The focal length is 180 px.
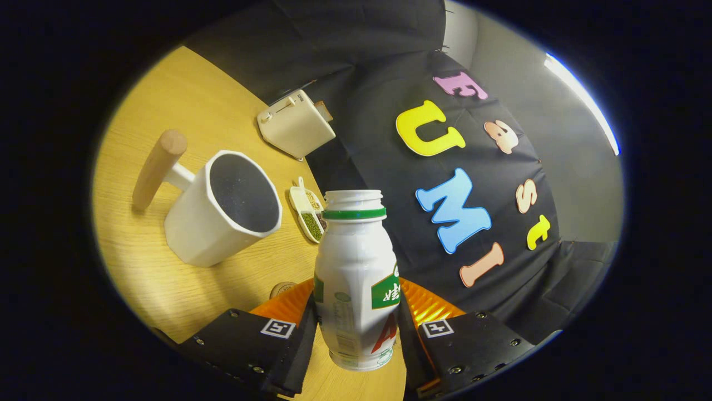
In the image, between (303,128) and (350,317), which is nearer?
(350,317)

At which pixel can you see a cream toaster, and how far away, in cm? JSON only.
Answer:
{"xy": [295, 123], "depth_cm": 40.6}

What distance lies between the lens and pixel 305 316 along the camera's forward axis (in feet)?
0.276

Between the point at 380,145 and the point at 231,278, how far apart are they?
792 millimetres

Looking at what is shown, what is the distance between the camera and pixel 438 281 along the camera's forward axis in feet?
2.419

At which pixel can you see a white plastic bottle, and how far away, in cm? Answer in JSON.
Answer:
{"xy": [356, 278], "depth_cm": 9.0}

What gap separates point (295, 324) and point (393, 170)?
0.764 metres

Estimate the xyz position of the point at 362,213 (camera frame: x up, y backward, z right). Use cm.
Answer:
(-0.4, -9.7, 0.1)

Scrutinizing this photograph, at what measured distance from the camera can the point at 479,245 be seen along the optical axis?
727mm

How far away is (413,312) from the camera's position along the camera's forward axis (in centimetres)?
8.8

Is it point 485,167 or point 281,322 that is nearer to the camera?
point 281,322

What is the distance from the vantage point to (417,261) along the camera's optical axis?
74.8cm

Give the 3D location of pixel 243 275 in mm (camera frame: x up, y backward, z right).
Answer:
(-82, -151, -123)

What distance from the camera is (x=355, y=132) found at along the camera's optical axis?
0.788 meters

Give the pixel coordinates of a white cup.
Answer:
(225, 209)

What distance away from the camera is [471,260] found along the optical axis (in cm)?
72.7

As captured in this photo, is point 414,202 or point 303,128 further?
point 414,202

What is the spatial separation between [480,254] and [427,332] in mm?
889

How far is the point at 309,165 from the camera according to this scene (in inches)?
31.45

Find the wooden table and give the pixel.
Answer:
[167, 101]

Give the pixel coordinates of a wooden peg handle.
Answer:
(158, 166)

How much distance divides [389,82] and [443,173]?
26.36 inches

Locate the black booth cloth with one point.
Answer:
[389, 67]
